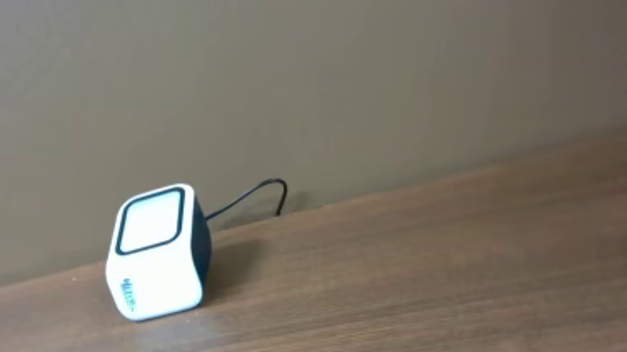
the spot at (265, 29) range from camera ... 58 centimeters
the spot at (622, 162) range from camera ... 53 centimeters
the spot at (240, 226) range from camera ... 65 centimeters
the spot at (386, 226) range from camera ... 55 centimeters
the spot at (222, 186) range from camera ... 65 centimeters
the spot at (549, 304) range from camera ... 38 centimeters
